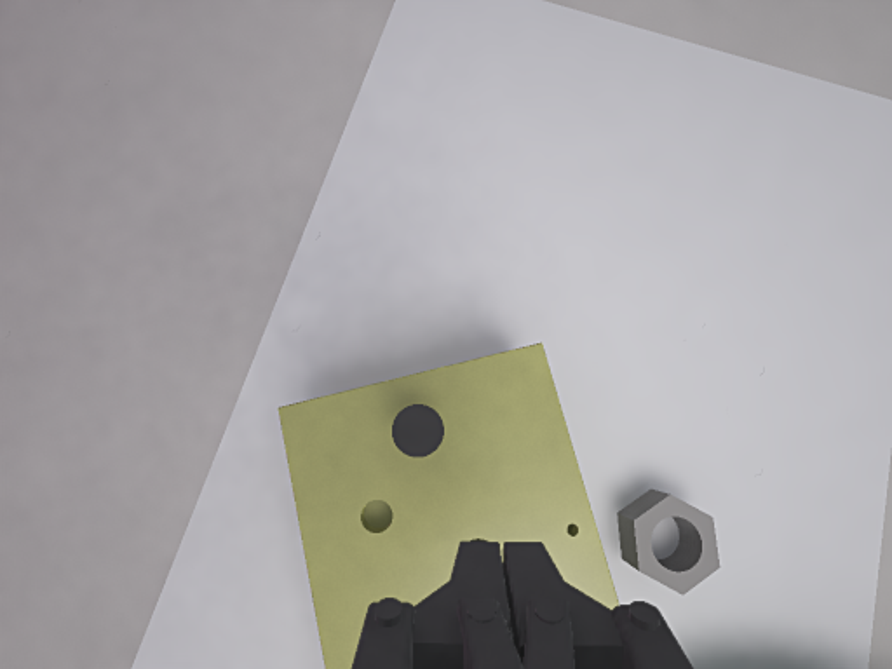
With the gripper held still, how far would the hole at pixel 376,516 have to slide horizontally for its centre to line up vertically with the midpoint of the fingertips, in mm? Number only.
33

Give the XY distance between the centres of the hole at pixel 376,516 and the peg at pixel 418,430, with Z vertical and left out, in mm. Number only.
31

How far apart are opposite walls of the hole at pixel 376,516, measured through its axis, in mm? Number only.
11

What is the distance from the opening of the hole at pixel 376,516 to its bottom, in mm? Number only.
8

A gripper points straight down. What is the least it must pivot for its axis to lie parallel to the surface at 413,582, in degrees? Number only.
90

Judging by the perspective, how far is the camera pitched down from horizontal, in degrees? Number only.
79

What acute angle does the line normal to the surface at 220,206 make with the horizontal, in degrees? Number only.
90

